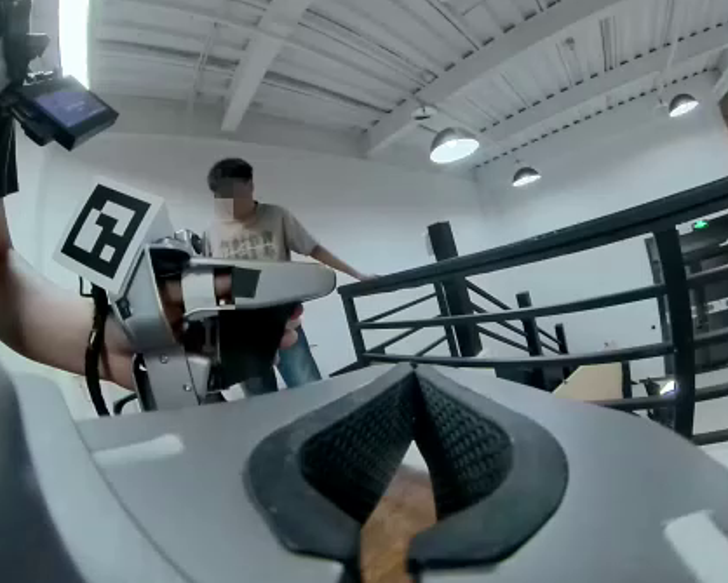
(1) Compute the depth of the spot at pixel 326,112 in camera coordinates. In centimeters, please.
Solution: about 264.8 centimeters
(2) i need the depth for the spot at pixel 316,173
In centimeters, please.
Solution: about 285.7 centimeters
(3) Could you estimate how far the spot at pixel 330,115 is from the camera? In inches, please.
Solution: about 108.0 inches
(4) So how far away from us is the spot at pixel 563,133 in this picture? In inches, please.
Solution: about 141.1 inches
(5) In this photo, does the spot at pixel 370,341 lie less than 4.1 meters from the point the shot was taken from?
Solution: yes
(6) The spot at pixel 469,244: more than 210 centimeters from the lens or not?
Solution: yes
